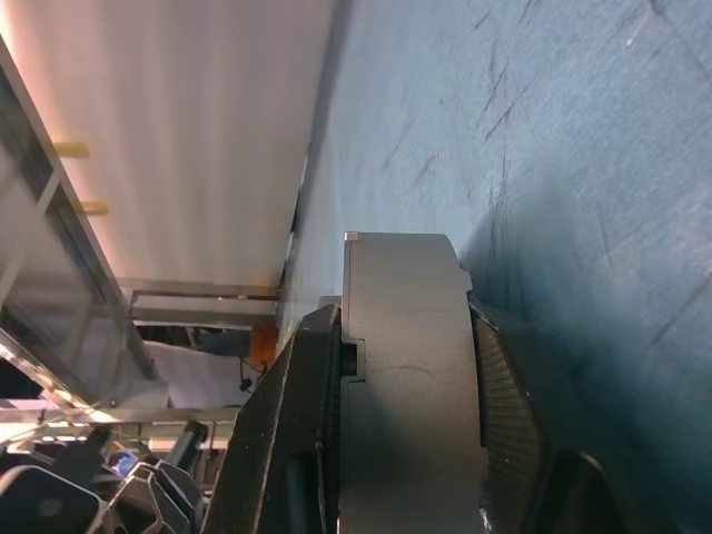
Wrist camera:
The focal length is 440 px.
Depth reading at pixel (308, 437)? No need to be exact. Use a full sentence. The distance from the camera to pixel (308, 437) is 61 mm.
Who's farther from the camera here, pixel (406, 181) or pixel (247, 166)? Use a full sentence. Given pixel (406, 181) and pixel (247, 166), the farther one from the lens is pixel (247, 166).
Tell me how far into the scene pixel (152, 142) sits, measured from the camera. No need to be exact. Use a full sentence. From the lens, pixel (152, 142) is about 777 mm away.
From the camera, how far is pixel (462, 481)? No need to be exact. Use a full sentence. The camera's distance to pixel (462, 481) comes out to 73 mm.
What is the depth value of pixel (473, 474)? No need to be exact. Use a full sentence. The scene depth at pixel (473, 474) is 73 mm.
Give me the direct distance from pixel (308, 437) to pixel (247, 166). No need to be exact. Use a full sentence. The Euclidean distance from pixel (308, 437) to pixel (247, 166) measures 807 mm.
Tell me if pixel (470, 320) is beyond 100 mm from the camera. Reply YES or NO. NO
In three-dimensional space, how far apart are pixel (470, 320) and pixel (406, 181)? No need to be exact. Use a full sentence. The real-world distance between pixel (470, 320) and pixel (406, 181) is approximately 145 mm.
